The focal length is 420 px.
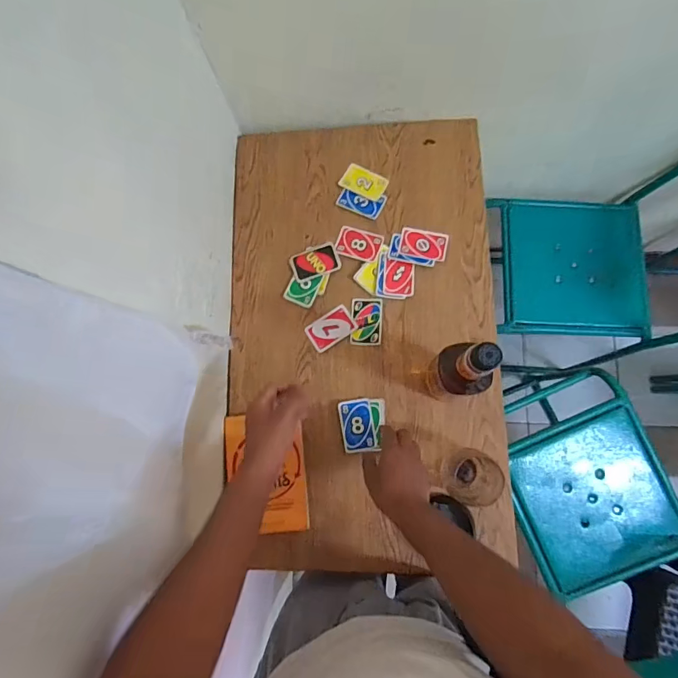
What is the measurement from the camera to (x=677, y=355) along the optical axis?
1363 mm

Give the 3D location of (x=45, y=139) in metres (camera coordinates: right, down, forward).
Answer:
(-0.285, -0.193, 0.404)

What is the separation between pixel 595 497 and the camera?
902mm

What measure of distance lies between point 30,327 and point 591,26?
923mm

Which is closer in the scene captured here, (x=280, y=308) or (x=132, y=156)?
(x=132, y=156)

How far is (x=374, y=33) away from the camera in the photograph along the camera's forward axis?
82.2 cm

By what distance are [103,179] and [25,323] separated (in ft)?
0.812

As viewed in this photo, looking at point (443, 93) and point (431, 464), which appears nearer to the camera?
point (431, 464)

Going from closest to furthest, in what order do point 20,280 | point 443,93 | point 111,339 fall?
point 20,280 < point 111,339 < point 443,93

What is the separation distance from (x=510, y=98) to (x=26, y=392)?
35.71 inches

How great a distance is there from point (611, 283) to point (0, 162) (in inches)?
44.16

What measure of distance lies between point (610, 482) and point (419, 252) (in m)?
0.654

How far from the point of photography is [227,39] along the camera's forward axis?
77.6 cm

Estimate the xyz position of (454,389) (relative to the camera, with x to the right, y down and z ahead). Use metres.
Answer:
(0.160, 0.070, 0.576)

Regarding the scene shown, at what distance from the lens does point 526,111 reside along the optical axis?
0.815 meters

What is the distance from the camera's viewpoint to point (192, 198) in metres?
0.618

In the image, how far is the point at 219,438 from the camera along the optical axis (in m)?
0.695

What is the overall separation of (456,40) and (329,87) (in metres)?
0.259

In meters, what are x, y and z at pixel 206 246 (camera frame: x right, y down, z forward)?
(-0.212, -0.148, 0.666)

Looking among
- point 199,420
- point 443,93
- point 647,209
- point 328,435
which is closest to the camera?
point 199,420

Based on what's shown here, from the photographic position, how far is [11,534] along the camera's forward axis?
290mm

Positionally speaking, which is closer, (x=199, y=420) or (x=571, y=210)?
(x=199, y=420)

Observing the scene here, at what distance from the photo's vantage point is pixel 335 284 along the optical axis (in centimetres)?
76.7
